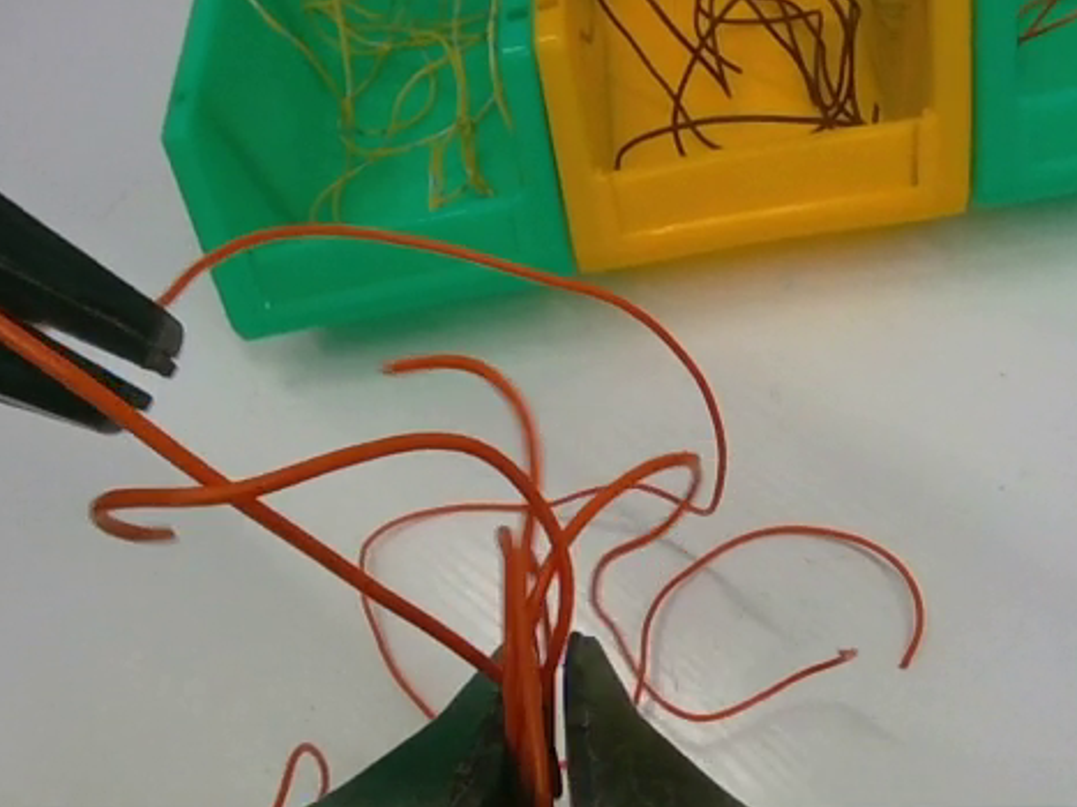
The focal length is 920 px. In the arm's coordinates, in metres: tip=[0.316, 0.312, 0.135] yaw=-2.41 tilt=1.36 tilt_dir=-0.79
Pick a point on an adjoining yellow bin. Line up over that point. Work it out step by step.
Adjoining yellow bin: pixel (757, 61)
Spot straight below the gripper: (646, 801)
Error right in the image ~ 0.055 m
Error up in the image ~ 0.265 m
Image right, in the arm's axes = (cos(yaw), sin(yaw)) = (cos(-2.41), sin(-2.41)) = (-0.744, -0.668)
Image up, in the arm's axes = (-sin(yaw), cos(yaw)) = (0.668, -0.744)
Move = error right * image right + error up * image up = 0.055 * (-0.744, -0.668) + 0.265 * (0.668, -0.744) = (0.136, -0.234) m
Target = tip + move = (0.316, 0.312) + (0.136, -0.234) = (0.452, 0.078) m
Distance to move = sqrt(0.136**2 + (-0.234)**2) = 0.271 m
Already lined up (within 0.02 m)? 0.271 >= 0.02, so no
